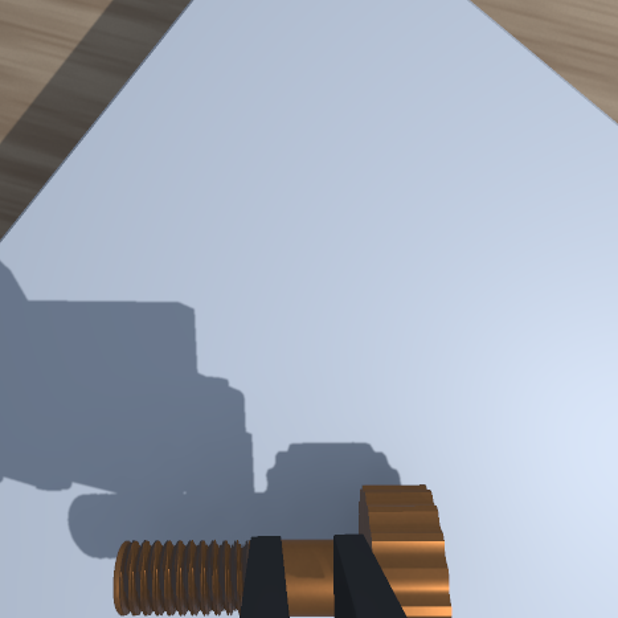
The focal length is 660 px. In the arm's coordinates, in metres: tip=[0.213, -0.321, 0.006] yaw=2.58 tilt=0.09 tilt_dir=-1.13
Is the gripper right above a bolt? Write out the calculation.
Bolt: pixel (309, 564)
Where the gripper would land: (305, 504)
Gap right in the picture ≈ 0.000 m
Gap up in the picture ≈ -0.004 m
Picture right, in the arm's axes = (cos(yaw), sin(yaw)) = (cos(2.58), sin(2.58)) = (-0.846, 0.533)
Picture up, in the arm's axes = (-sin(yaw), cos(yaw)) = (-0.533, -0.846)
Move = gap right · picture right + gap up · picture up = 0.000 · (-0.846, 0.533) + (-0.004) · (-0.533, -0.846) = (0.002, 0.003) m
New position = tip + move = (0.213, -0.321) + (0.002, 0.003) = (0.215, -0.318) m
Length of the move = √(0.002² + 0.003²) = 0.004 m
Lined up (within 0.02 m)? 0.004 < 0.02, so yes
